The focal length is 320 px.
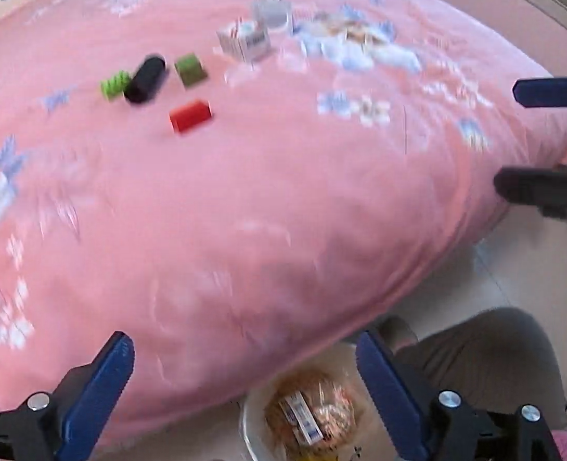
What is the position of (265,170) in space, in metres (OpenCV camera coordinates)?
(-0.015, -0.053, 0.277)

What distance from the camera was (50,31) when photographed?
0.61m

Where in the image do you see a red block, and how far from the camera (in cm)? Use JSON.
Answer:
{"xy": [191, 115], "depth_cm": 30.8}

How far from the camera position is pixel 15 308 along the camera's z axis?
0.676 feet

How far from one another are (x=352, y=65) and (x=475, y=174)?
0.664ft

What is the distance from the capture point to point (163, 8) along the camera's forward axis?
0.54 metres

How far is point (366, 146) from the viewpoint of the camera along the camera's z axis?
0.29 m

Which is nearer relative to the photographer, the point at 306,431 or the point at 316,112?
the point at 316,112

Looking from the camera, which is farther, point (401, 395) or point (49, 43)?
point (49, 43)

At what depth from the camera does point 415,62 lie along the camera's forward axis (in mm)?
403

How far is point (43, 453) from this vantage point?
4.3cm

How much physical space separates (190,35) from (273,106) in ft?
0.88

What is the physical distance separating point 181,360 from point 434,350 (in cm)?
43.0

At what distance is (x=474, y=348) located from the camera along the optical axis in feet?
1.18

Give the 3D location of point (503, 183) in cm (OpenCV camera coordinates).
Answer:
(9.4, -2.1, 11.0)

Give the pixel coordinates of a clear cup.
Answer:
[273,13]

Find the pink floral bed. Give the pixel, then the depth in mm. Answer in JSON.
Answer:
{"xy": [139, 217], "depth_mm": 249}

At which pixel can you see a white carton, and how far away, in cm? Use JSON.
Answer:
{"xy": [244, 41], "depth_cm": 34.6}

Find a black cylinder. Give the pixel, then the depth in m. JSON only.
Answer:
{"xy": [145, 79], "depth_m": 0.343}

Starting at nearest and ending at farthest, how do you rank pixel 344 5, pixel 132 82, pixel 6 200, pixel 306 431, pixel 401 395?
1. pixel 401 395
2. pixel 6 200
3. pixel 132 82
4. pixel 344 5
5. pixel 306 431

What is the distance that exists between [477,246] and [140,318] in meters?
0.96

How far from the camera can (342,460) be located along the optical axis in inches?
17.89
